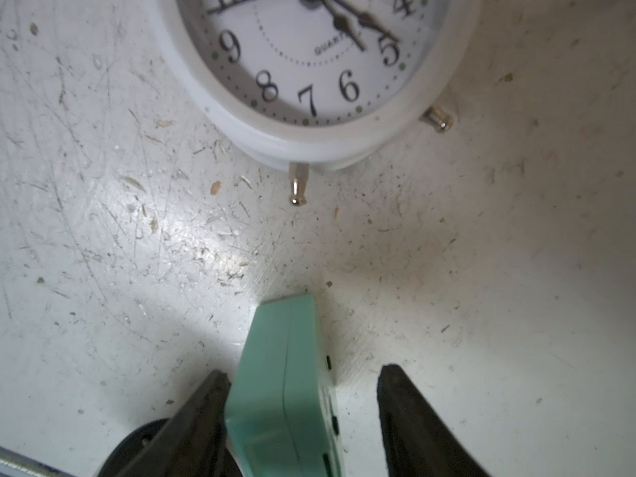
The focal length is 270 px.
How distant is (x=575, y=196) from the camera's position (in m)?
0.137

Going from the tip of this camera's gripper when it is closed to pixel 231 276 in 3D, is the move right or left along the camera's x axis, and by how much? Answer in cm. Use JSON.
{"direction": "left", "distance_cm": 3.7}

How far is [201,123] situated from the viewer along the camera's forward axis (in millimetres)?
108

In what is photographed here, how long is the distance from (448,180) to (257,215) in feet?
0.292

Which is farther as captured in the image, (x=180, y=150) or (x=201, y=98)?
(x=180, y=150)

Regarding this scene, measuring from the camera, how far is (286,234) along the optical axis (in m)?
0.125

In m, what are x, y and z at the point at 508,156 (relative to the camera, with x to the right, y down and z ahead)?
(0.086, -0.035, 0.128)

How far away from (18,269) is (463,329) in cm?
22.3

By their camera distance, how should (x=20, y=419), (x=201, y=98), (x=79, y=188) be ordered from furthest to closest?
(x=20, y=419) > (x=79, y=188) > (x=201, y=98)

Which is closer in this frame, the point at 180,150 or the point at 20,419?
the point at 180,150

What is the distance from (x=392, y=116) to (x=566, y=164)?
0.366 ft

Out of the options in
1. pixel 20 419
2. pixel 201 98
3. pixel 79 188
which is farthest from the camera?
pixel 20 419

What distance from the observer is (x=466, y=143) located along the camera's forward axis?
12.4 centimetres

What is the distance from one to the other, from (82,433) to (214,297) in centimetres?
11.1

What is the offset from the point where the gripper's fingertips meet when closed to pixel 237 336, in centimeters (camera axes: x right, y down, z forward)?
(-3.6, -0.1, 4.1)

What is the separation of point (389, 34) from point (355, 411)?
16.9 centimetres

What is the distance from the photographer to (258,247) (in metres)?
0.126

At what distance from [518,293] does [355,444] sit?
0.404 ft

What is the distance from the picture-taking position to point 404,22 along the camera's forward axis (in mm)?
72

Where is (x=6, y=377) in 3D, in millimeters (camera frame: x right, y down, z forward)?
(-162, 67, 129)

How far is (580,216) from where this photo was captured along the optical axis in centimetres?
14.0

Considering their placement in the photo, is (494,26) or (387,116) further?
(494,26)

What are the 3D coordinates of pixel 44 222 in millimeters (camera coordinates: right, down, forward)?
(-123, -7, 111)

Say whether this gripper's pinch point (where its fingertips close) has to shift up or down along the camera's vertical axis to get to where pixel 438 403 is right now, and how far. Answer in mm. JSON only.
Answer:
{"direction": "down", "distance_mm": 42}

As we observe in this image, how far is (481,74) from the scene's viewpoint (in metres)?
0.116

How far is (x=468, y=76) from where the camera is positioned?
0.116 metres

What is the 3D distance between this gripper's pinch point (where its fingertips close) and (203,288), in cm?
6.5
